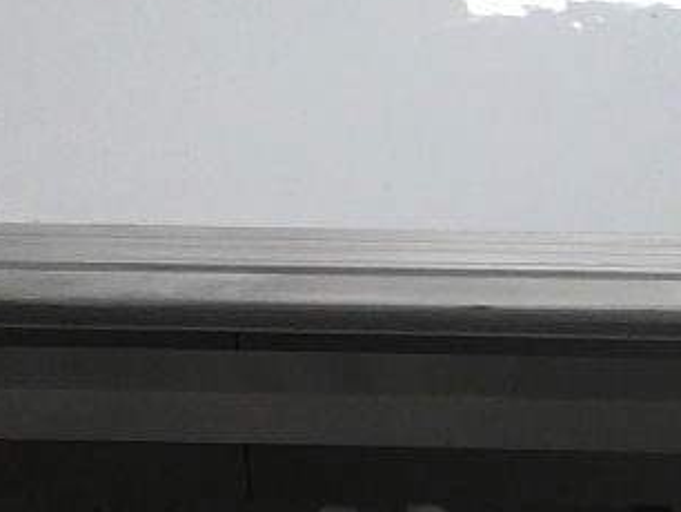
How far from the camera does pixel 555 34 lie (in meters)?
0.247

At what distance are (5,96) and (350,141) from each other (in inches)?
3.08

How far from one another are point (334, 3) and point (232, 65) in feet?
0.089

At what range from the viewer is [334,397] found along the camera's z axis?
0.830 feet

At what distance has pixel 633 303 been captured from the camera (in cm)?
22.9

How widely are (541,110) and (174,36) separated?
8.5 centimetres

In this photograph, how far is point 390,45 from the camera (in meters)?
0.248

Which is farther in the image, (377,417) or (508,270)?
(377,417)

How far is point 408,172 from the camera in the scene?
0.243m

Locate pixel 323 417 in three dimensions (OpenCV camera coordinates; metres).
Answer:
(-0.004, 0.038, 0.260)

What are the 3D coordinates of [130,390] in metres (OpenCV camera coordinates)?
(-0.049, 0.031, 0.256)

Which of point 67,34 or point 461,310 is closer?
point 461,310

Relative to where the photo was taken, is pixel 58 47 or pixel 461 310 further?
pixel 58 47

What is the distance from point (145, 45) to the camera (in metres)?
0.252

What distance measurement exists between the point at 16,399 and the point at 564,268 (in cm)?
13.0

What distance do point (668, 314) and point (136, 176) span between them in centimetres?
11.9

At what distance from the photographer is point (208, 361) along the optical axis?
0.806 feet

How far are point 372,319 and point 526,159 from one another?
0.050 metres

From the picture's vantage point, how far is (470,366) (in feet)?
0.793

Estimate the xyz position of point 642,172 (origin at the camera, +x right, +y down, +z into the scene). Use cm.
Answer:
(6.6, -1.8, 24.0)

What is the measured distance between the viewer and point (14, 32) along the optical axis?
254mm
